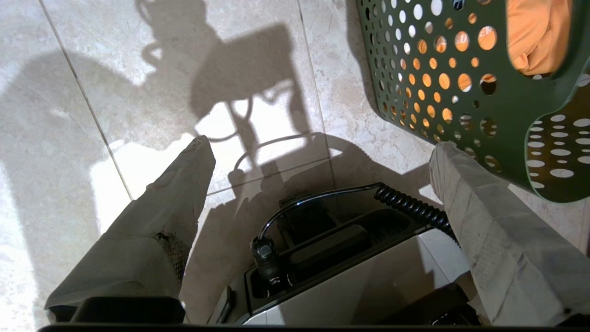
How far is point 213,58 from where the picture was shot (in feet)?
1.54

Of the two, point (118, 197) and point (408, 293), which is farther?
point (118, 197)

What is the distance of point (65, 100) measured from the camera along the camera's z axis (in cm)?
41.7

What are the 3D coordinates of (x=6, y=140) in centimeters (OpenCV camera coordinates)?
(-39.9, -3.9, 40.4)

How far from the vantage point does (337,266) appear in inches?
12.09

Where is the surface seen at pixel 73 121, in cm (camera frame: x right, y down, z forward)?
(-32.2, -7.0, 42.5)

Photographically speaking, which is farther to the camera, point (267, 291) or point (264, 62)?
point (264, 62)

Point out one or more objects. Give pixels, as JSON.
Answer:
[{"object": "basket", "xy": [460, 91]}]

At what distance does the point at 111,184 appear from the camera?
45.7cm

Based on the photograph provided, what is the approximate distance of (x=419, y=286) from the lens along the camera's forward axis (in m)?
0.33

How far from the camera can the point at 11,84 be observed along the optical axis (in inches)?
15.53

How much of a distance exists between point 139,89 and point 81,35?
0.10 metres

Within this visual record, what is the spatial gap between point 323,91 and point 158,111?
0.916 ft

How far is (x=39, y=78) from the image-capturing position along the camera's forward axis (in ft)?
1.32

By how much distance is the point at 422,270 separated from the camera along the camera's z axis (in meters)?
0.32

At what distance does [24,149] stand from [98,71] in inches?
5.88

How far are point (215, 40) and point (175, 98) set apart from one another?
0.11 metres
